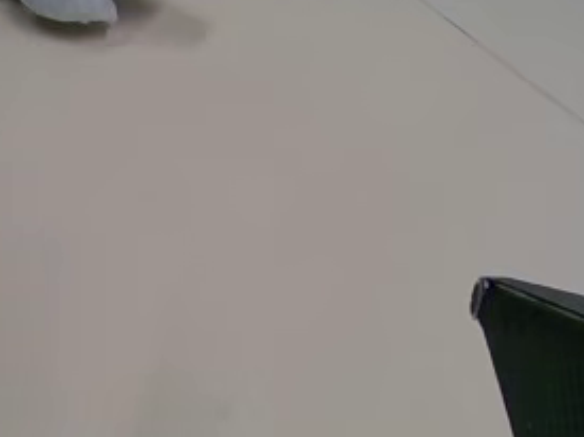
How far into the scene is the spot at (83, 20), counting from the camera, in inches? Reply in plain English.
Relative to the camera, the spot at (83, 20) sits at a depth of 15.4 in.
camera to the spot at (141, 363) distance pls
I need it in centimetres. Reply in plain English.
The distance from the camera to the spot at (141, 363) is 22.9 cm.
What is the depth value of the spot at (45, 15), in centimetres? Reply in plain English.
The estimated depth of the spot at (45, 15) from the camera is 38.9 cm.
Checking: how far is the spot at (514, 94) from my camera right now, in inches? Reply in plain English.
Measured from the camera, the spot at (514, 94) is 18.6 in away.
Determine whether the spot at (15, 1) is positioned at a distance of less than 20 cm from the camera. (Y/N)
N
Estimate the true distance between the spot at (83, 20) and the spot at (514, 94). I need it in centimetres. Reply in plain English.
Straight-line distance, the spot at (83, 20) to the spot at (514, 94): 23.2 cm.
